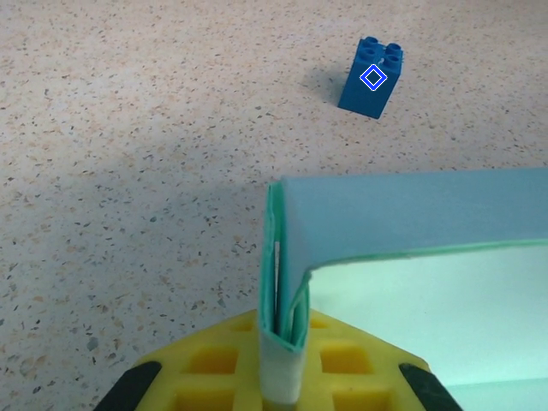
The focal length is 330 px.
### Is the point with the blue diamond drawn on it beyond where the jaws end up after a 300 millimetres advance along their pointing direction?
no

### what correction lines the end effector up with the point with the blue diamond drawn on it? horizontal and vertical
right 61 millimetres, then up 48 millimetres

